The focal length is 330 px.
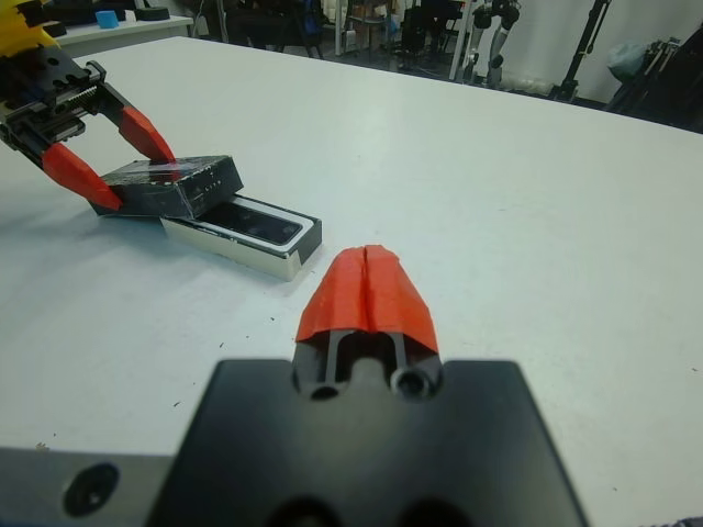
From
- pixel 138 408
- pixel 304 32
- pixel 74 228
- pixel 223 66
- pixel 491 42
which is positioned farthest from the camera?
pixel 491 42

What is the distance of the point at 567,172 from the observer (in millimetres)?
356

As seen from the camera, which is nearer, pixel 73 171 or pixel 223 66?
pixel 73 171

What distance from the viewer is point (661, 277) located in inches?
9.61

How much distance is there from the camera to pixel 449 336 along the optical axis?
195mm

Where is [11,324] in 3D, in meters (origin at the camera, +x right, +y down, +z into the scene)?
(-0.202, 0.023, 0.183)

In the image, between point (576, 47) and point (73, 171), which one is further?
point (576, 47)

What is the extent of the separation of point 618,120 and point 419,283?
0.51 metres

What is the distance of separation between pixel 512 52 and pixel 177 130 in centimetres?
344.3

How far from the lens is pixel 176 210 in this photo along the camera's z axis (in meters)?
0.22

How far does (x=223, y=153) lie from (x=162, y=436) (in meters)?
0.30

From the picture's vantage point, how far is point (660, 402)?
17.2cm

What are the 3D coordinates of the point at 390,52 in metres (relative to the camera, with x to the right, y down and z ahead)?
(0.284, -2.340, 3.287)

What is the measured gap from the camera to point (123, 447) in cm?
14.1

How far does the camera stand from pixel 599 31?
8.267 feet

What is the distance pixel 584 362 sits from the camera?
187mm

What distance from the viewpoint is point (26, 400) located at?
0.15 meters

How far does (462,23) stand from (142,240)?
345.2 centimetres

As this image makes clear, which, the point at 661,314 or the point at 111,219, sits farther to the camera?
the point at 111,219

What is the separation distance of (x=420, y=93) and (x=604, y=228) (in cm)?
37.0

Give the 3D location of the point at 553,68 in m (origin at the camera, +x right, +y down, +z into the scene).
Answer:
(1.632, -1.848, 2.773)

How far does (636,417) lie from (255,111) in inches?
19.48

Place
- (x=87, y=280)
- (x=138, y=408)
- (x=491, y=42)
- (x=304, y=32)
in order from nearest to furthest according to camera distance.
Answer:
(x=138, y=408), (x=87, y=280), (x=304, y=32), (x=491, y=42)
